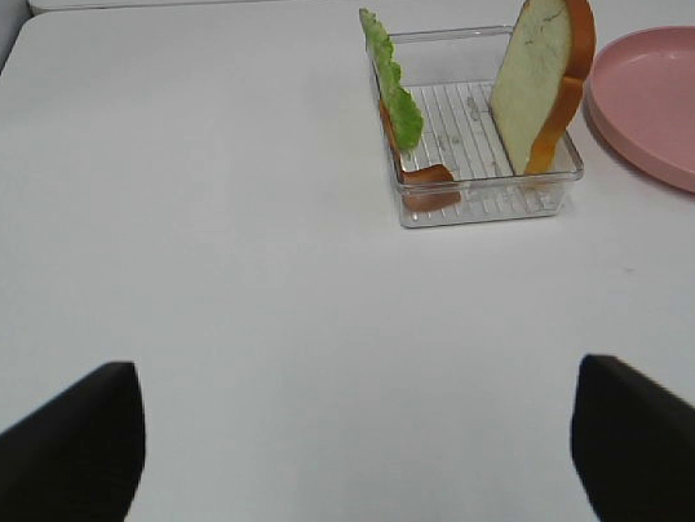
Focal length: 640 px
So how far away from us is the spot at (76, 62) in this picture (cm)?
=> about 61.2 centimeters
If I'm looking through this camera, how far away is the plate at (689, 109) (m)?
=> about 0.548 meters
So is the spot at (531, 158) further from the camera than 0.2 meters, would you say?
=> yes
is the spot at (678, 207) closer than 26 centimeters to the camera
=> no
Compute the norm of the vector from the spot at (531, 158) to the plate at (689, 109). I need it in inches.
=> about 7.2 inches
